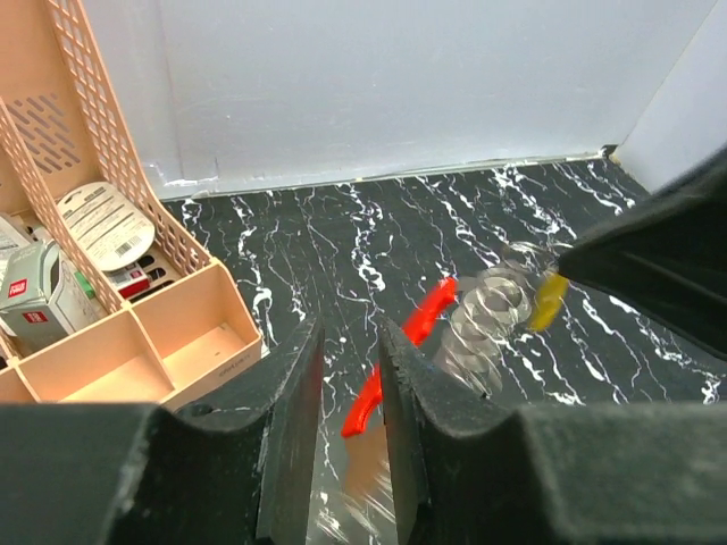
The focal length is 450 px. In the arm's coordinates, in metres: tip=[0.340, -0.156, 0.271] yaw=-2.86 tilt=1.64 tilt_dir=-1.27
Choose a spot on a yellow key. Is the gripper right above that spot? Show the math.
Yellow key: at (549, 298)
Spot straight below the gripper: (300, 537)
Offset right in the picture ≈ 0.101 m
Offset up in the picture ≈ 0.053 m
Picture right, in the arm's axes = (cos(yaw), sin(yaw)) = (cos(-2.86), sin(-2.86)) = (-0.961, -0.278)
Picture up, in the arm's axes = (-sin(yaw), cos(yaw)) = (0.278, -0.961)
Move = offset right · picture right + offset up · picture up = 0.101 · (-0.961, -0.278) + 0.053 · (0.278, -0.961) = (-0.082, -0.079) m
Goal = tip + move = (0.340, -0.156) + (-0.082, -0.079) = (0.258, -0.235) m
Length of the move = √((-0.082)² + (-0.079)²) = 0.114 m
Lined up (within 0.02 m)? 0.114 ≥ 0.02, so no
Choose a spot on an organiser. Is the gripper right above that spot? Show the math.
Organiser: at (198, 341)
Spot straight below the gripper: (300, 537)
Offset right in the picture ≈ -0.115 m
Offset up in the picture ≈ 0.161 m
Picture right, in the arm's axes = (cos(yaw), sin(yaw)) = (cos(-2.86), sin(-2.86)) = (-0.961, -0.278)
Picture up, in the arm's axes = (-sin(yaw), cos(yaw)) = (0.278, -0.961)
Move = offset right · picture right + offset up · picture up = -0.115 · (-0.961, -0.278) + 0.161 · (0.278, -0.961) = (0.155, -0.123) m
Goal = tip + move = (0.340, -0.156) + (0.155, -0.123) = (0.495, -0.279) m
Length of the move = √(0.155² + (-0.123)²) = 0.198 m
Lined up (within 0.02 m)? 0.198 ≥ 0.02, so no
